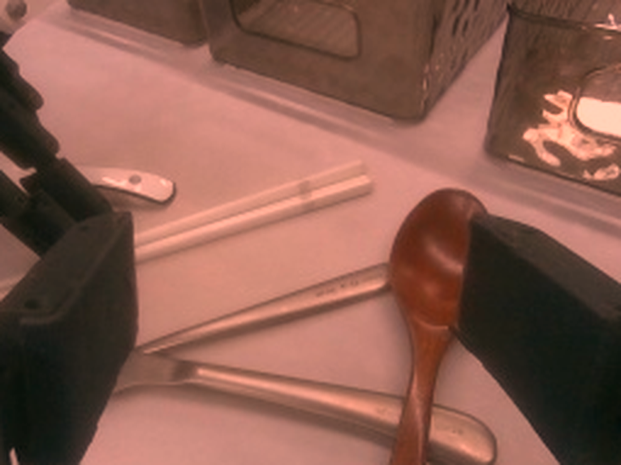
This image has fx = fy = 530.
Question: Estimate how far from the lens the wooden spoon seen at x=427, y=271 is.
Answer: 21.3 cm

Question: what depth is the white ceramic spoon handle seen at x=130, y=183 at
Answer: 26.2 cm

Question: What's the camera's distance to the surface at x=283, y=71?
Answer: 31.1 cm

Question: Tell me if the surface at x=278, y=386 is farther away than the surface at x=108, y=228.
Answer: Yep

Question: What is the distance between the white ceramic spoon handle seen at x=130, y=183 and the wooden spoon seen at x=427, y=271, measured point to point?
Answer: 15.1 cm

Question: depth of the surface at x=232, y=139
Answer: 29.3 cm

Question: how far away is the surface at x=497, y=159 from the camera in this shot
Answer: 26.9 cm

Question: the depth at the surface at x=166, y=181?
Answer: 26.8 cm

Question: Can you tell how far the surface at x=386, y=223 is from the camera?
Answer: 24.9 cm

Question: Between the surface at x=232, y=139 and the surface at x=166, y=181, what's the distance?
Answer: 4.7 cm

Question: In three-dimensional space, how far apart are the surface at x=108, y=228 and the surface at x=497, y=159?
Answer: 22.3 cm

